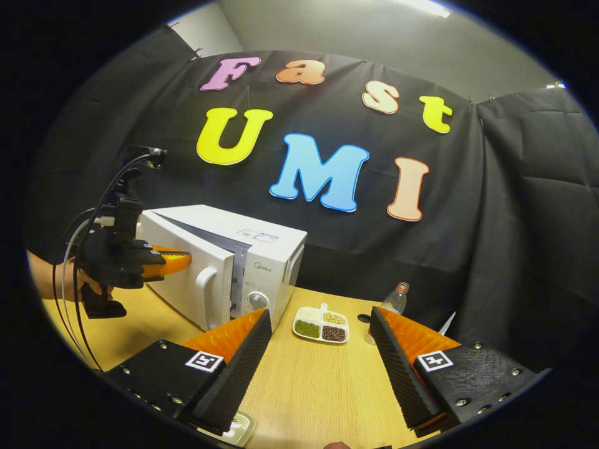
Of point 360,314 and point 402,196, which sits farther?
point 402,196

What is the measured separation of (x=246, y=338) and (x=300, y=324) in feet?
1.397

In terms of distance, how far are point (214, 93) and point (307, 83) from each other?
0.478m

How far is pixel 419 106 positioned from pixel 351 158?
0.531 m

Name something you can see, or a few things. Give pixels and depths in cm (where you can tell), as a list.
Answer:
- plastic bottle (392, 305)
- microwave door (195, 277): 32.8 cm

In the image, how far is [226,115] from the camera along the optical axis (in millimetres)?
749

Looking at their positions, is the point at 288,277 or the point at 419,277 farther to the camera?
the point at 419,277

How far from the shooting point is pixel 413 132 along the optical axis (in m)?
0.700

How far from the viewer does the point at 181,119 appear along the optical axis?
0.758m

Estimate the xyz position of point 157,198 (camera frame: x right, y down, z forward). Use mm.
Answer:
(-710, -148, 800)

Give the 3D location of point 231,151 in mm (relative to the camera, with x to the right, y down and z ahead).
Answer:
(-298, -353, 765)

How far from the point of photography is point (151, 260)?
0.745 ft

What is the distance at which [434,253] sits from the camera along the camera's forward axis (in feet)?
2.293

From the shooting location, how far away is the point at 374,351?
37.9 cm

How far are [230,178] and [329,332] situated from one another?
0.727m

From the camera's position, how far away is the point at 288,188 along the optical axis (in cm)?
76.4

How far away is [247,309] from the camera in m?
0.379

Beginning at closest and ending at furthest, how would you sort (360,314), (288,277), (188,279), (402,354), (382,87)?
(402,354)
(188,279)
(288,277)
(360,314)
(382,87)
